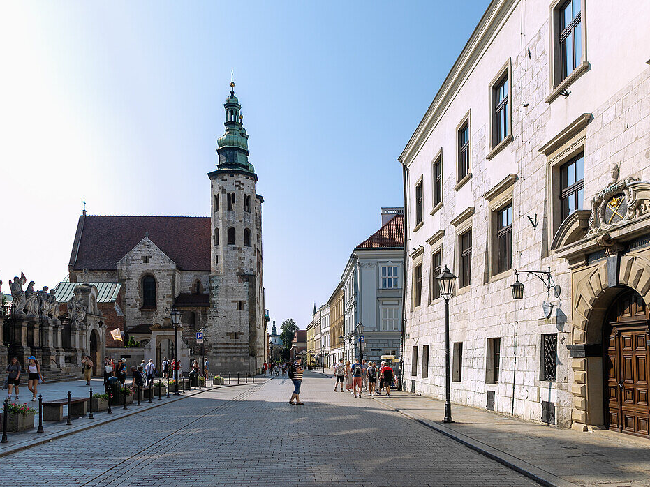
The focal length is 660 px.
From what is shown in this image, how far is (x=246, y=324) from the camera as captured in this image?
65.2 metres

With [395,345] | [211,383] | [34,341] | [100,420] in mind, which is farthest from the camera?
[395,345]

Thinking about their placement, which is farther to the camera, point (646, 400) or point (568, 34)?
point (568, 34)

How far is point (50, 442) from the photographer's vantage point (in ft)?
41.9

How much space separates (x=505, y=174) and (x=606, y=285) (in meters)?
6.77

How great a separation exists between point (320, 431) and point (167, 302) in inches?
2131

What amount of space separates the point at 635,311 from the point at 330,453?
20.1 feet

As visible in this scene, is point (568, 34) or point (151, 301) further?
point (151, 301)

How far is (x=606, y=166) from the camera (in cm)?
1273

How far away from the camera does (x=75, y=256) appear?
69860mm

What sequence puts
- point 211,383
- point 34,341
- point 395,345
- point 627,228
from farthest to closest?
point 395,345, point 211,383, point 34,341, point 627,228

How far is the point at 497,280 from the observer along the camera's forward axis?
1883cm

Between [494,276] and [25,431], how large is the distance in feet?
41.8

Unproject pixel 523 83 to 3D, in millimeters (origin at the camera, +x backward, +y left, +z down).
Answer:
(-17394, -5213, -4213)

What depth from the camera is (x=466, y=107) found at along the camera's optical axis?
22.8m

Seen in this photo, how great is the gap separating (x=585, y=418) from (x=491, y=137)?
9.49 m

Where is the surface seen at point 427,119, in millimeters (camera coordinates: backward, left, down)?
(-28096, -4359, -5264)

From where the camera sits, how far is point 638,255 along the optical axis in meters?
11.4

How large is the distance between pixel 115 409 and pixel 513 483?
15373mm

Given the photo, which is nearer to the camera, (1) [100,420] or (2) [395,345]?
(1) [100,420]

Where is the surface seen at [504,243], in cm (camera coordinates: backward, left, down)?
(-1921, -521, 1)

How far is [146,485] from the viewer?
27.6ft

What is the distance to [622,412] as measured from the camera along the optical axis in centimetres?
1244
